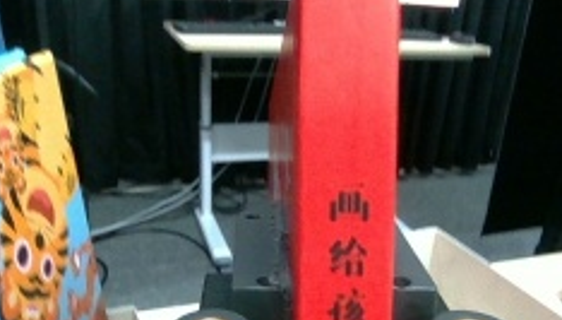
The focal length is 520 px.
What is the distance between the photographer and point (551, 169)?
5.494 ft

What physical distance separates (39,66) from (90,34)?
204.1 centimetres

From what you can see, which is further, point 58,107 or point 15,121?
point 58,107

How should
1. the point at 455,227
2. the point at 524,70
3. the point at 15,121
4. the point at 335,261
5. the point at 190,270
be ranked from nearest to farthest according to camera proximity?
the point at 335,261, the point at 15,121, the point at 524,70, the point at 190,270, the point at 455,227

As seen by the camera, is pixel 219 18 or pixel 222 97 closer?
pixel 219 18

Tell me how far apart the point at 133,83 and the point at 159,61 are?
5.55 inches

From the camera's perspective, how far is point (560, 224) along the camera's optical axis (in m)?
1.688

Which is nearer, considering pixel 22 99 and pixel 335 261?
pixel 335 261

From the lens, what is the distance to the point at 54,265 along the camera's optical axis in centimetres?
15.3

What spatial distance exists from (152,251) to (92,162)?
1.759 feet

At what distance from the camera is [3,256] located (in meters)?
0.125

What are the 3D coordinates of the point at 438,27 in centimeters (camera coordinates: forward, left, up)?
(244.3, -70.7, 59.0)

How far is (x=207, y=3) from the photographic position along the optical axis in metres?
2.018

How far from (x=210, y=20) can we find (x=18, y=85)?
1.934 metres

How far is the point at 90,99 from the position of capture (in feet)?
6.911

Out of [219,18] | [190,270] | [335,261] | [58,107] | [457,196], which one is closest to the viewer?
[335,261]

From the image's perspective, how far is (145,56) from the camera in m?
2.149

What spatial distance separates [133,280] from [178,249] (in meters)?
0.255

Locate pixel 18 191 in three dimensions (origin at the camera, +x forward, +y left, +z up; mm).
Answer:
(135, 70, -8)

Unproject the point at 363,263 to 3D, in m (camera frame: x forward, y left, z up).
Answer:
(0.065, -0.010, -0.013)

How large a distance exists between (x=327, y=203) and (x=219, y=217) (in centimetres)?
214.5

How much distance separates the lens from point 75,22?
1.998m

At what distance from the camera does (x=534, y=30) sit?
1504 millimetres
